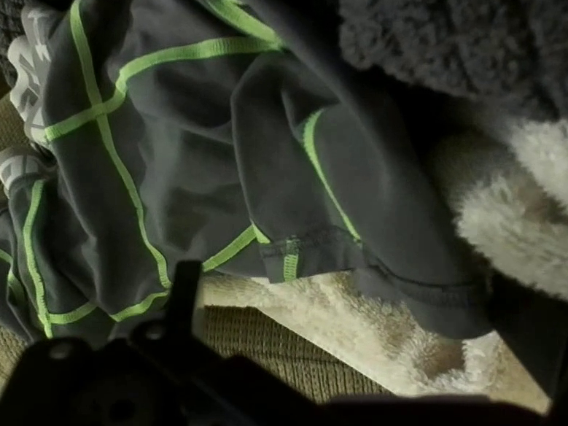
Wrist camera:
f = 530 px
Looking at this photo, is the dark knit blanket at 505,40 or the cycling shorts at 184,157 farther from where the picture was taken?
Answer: The cycling shorts lies farther out.
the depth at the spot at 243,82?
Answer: The spot at 243,82 sits about 20.9 cm away.
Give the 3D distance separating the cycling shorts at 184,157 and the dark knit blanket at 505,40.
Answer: About 16.6 cm, straight-line.
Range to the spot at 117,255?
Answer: About 30.7 cm from the camera.
